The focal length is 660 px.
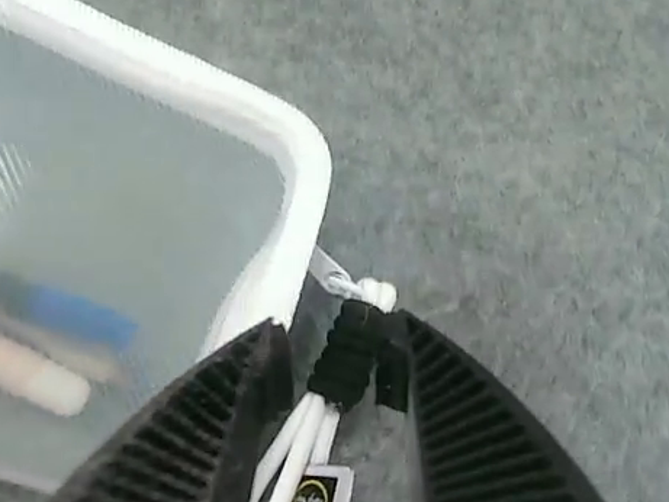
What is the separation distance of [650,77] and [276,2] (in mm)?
171

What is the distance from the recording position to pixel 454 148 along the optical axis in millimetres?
241

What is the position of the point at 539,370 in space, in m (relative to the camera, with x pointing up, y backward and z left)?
(-0.043, -0.235, -0.073)

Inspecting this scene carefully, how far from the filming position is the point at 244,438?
0.340 ft

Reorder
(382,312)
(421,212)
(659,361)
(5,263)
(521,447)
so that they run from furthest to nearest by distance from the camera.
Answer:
(659,361)
(421,212)
(382,312)
(5,263)
(521,447)

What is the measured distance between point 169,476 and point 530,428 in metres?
0.05

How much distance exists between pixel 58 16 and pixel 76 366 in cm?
9.4

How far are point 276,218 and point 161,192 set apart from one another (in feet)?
0.11

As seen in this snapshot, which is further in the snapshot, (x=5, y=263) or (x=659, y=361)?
(x=659, y=361)

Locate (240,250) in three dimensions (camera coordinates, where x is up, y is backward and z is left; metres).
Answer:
(0.000, -0.193, 0.028)

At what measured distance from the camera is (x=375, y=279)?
217mm

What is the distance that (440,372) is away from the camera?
0.364 feet

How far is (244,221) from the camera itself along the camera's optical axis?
19.5 cm

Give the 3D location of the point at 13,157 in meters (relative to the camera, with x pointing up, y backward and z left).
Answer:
(0.025, -0.178, 0.086)

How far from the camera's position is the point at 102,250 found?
0.18 meters

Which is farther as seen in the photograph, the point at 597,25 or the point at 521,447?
the point at 597,25

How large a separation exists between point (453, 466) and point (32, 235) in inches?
5.21

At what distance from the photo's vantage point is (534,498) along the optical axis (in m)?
0.08

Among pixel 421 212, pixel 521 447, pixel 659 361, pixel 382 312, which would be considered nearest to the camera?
pixel 521 447

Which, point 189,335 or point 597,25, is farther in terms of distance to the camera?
point 597,25

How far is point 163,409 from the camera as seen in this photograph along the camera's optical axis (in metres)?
0.10

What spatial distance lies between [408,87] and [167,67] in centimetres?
9.1

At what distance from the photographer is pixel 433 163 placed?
9.29 inches
